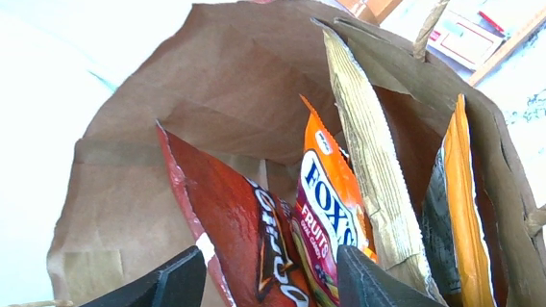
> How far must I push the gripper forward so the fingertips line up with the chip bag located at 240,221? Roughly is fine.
Around 3 in to go.
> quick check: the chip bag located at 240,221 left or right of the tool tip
I'm going with left.
